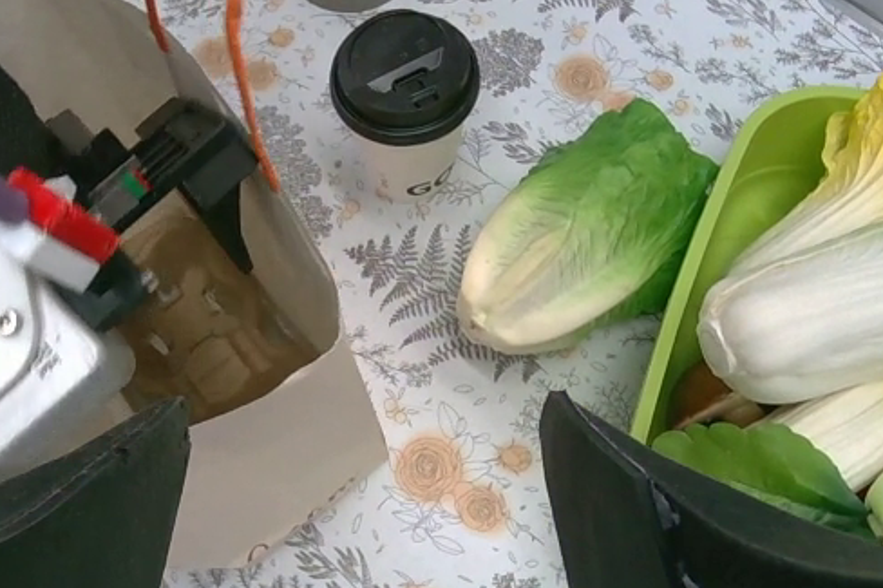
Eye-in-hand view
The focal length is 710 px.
required jaw opening for the black lid: 85 millimetres
further back: the black lid or the green vegetable tray: the green vegetable tray
